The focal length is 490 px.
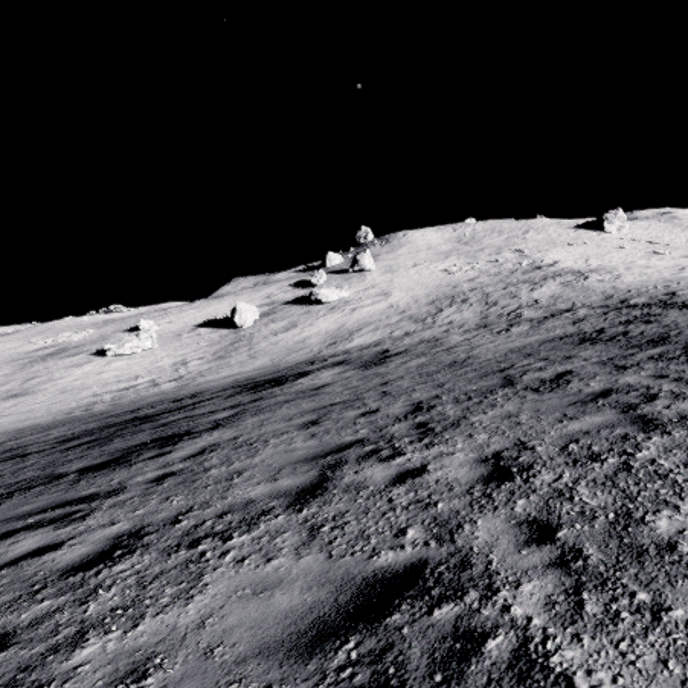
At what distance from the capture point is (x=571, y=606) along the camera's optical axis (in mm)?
2836

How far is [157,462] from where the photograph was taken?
8825mm

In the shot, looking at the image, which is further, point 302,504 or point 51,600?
point 302,504

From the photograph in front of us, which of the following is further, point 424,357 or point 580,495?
point 424,357

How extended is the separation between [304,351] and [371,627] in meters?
27.6

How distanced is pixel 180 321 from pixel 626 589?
4805 centimetres

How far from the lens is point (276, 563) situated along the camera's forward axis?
4.06m

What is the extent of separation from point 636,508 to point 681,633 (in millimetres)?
1497

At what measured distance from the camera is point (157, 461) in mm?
8951

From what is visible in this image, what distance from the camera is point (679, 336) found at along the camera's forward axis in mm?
11800

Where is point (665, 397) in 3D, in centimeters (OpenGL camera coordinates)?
(453, -75, -679)

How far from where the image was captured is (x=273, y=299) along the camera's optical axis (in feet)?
161

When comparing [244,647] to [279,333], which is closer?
[244,647]

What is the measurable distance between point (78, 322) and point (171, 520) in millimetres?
56488

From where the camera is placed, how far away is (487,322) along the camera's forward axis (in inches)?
1030

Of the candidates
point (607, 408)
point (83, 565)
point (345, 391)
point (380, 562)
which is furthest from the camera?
point (345, 391)

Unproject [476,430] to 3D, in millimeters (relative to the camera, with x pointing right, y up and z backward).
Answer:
(1891, -1239, -6927)

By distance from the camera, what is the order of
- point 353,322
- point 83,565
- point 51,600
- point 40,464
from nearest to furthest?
point 51,600 < point 83,565 < point 40,464 < point 353,322

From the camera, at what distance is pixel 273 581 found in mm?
3766

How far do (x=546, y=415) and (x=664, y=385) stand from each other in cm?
211

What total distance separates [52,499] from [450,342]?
54.4 feet

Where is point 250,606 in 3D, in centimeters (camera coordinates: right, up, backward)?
(-65, -185, -349)

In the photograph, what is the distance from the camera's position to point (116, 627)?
3544mm
